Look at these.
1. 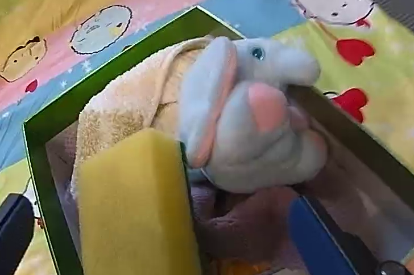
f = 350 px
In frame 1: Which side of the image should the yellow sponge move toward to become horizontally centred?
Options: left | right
right
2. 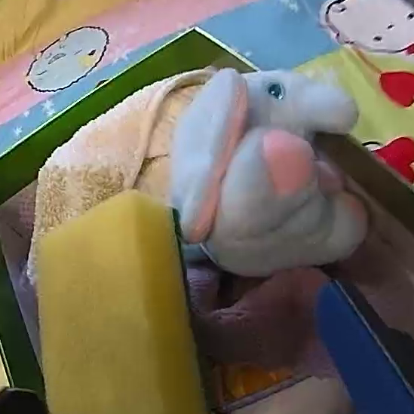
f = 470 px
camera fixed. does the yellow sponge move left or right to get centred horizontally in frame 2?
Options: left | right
right
